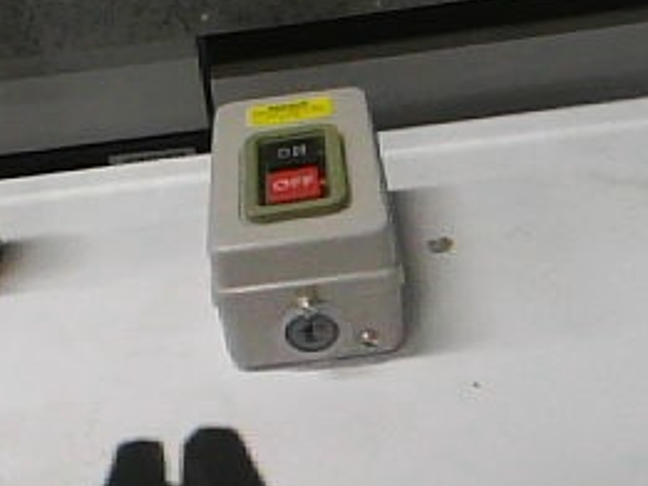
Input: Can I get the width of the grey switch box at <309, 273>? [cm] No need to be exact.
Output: 6 cm.
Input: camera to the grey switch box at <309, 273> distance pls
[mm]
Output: 372 mm.
